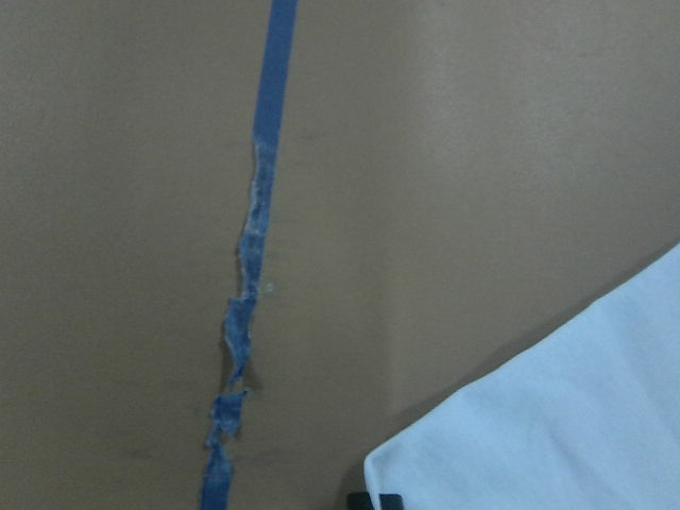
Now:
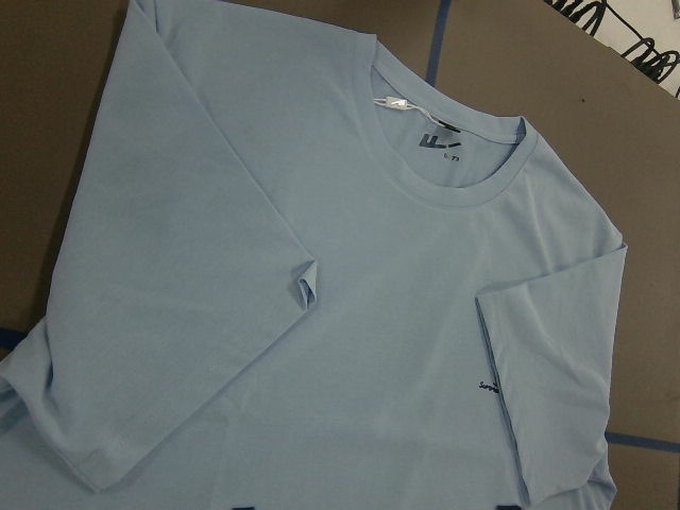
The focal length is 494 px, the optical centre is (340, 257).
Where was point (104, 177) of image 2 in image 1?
out of view
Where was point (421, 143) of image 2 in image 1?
out of view
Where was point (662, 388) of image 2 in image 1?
out of view
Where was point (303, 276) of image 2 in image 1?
out of view
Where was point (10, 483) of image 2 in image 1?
out of view
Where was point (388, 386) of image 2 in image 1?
out of view
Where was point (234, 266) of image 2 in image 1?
out of view
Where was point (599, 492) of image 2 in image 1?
out of view
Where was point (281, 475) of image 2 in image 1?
out of view
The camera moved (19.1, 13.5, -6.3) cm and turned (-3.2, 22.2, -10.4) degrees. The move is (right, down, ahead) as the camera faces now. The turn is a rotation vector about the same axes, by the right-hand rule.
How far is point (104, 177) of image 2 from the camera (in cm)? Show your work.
Match in image 1: out of view, so can't triangulate
Depth by eye ~ 28.0 cm
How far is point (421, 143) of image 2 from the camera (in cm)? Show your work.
Match in image 1: out of view, so can't triangulate
Depth by eye ~ 39.6 cm
